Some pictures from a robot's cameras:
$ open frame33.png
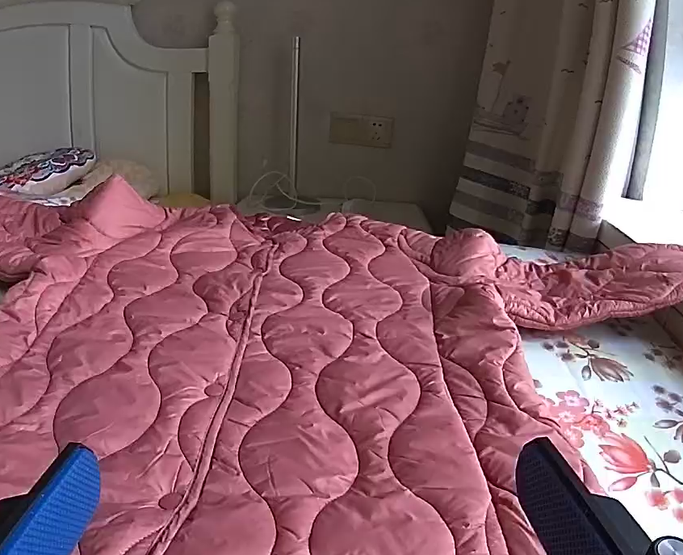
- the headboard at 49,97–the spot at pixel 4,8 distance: 35.3 cm.
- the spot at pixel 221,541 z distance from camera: 22.0 cm.
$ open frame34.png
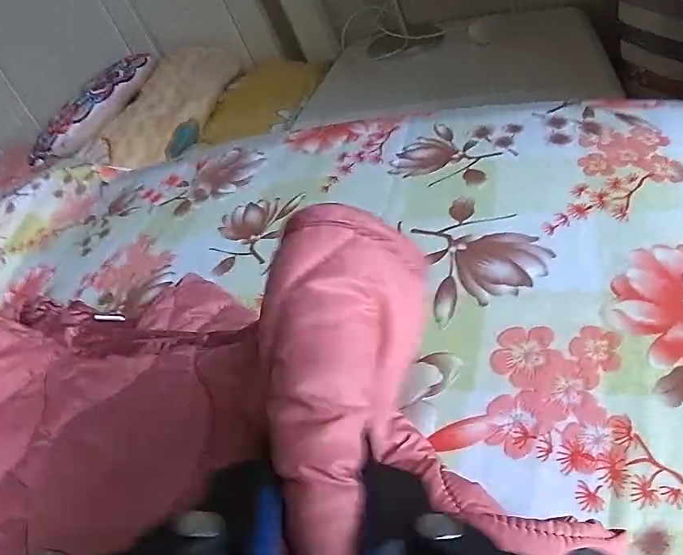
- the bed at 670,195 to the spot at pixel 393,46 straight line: 76.7 cm.
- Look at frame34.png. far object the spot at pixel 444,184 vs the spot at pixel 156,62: The spot at pixel 156,62.
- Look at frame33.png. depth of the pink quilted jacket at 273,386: 35.4 cm.
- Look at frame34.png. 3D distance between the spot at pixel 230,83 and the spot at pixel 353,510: 106.5 cm.
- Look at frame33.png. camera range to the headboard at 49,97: 123.2 cm.
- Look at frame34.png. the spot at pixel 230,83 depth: 101.3 cm.
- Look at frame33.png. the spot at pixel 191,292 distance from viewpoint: 47.1 cm.
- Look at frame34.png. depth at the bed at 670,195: 22.8 cm.
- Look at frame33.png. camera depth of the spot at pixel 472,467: 28.3 cm.
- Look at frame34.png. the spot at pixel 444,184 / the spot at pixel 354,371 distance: 21.8 cm.
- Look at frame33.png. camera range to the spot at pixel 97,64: 120.7 cm.
